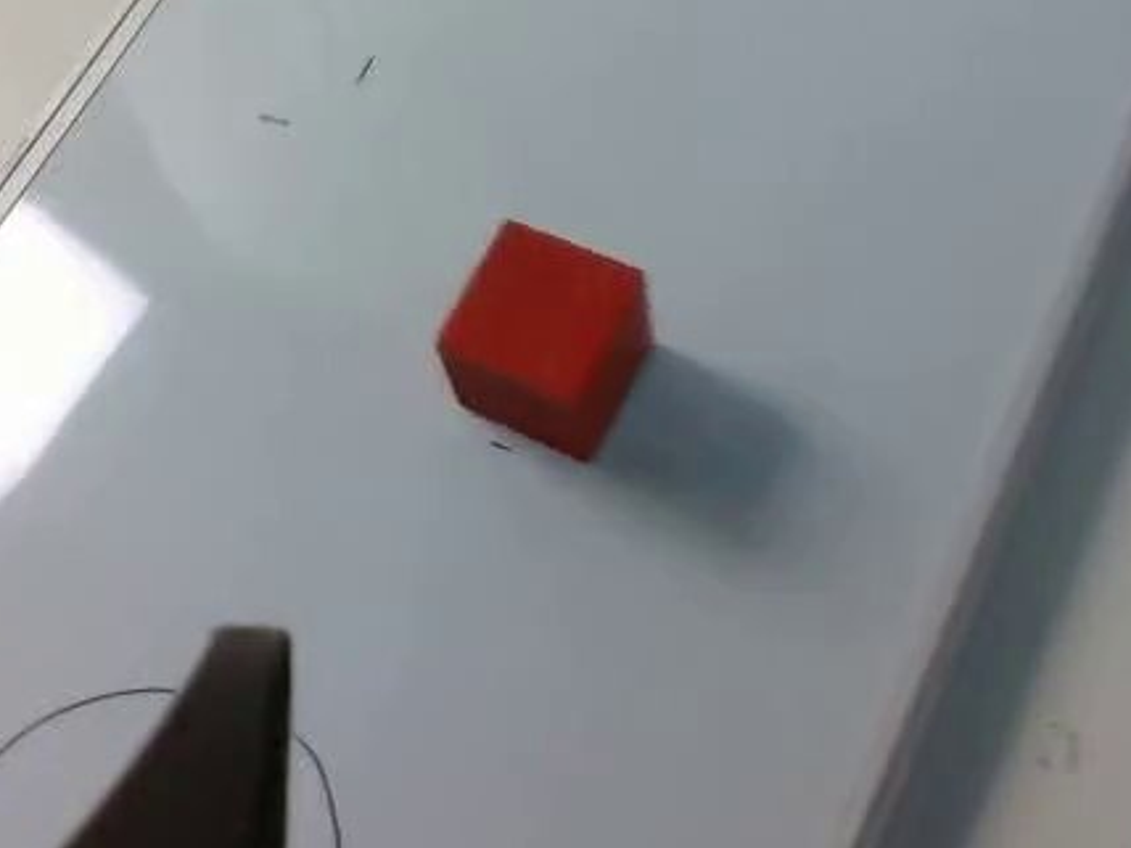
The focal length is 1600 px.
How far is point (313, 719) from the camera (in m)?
0.49
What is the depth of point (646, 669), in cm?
47.6
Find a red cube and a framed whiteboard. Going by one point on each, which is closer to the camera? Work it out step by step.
Red cube: at (545, 344), depth ≈ 47.1 cm
Framed whiteboard: at (815, 35), depth ≈ 56.0 cm
Comparison: 47.1 < 56.0
Closer: red cube
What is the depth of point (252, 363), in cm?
55.8
